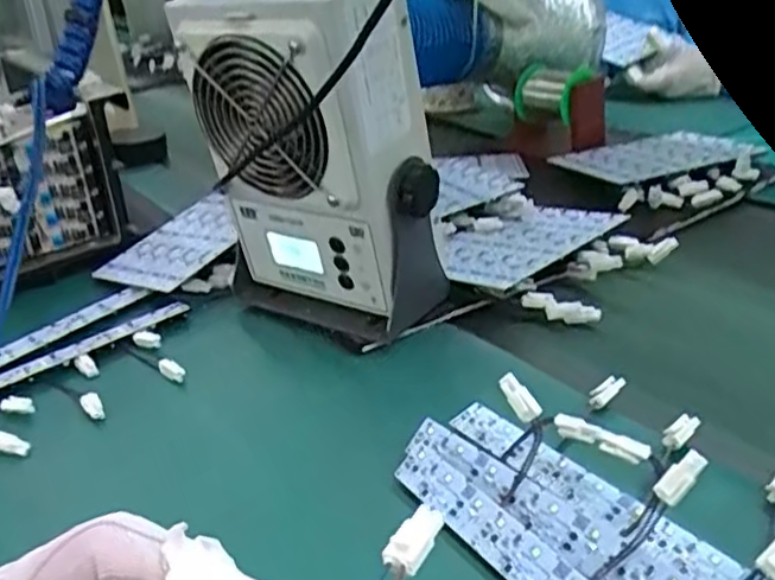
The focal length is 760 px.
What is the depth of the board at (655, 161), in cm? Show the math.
Opposite edges: (547, 161), (760, 149)
True size ≈ 24.0 cm
Size in the image = √((760 - 547)² + (161 - 149)²) = 213 px
Distance from the camera = focal length × true size / size in the image = 760 × 24.0 / 213 = 85.6 cm
